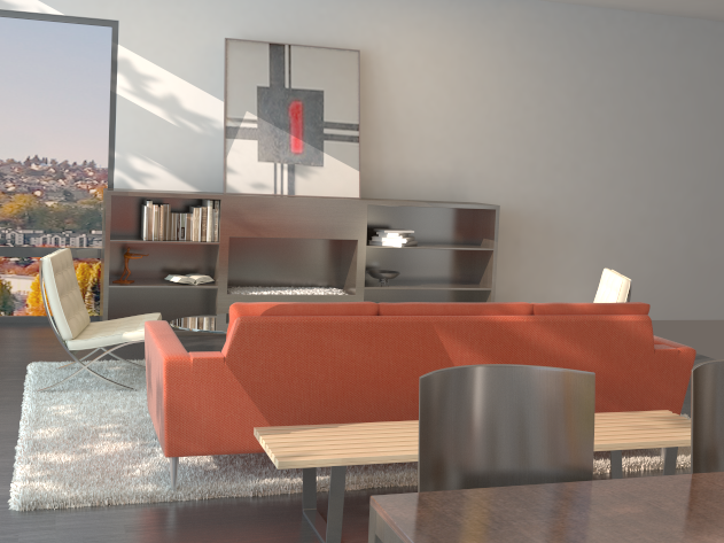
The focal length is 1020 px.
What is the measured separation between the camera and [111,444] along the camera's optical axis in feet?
16.9

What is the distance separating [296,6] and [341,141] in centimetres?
128

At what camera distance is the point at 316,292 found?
8732 mm

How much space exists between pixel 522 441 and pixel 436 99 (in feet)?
23.7

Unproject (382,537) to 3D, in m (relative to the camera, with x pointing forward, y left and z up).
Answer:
(2.26, -0.05, -0.58)

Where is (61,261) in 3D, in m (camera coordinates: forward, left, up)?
(6.37, 1.83, 0.07)

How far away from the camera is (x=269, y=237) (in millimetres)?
8555

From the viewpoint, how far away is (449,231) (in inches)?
376

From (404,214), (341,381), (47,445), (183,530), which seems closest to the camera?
(183,530)

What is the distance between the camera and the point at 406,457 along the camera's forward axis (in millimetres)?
3963

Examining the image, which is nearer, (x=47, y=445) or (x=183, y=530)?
(x=183, y=530)

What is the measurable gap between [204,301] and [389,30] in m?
2.98

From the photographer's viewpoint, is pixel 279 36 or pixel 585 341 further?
pixel 279 36

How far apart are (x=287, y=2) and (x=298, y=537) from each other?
6083 mm

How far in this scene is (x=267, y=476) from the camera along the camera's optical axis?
465 cm

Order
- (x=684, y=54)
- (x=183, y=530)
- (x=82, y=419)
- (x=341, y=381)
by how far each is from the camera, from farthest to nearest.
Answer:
(x=684, y=54)
(x=82, y=419)
(x=341, y=381)
(x=183, y=530)

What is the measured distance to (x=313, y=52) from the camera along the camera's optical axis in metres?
9.02

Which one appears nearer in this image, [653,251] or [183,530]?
[183,530]

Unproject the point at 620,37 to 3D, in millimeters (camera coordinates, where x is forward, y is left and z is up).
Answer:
(10007, -2593, 2353)

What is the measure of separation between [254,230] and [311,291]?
2.36 feet

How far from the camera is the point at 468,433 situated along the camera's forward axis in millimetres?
2577

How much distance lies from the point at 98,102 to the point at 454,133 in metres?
3.23

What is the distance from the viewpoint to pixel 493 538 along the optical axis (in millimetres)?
2096
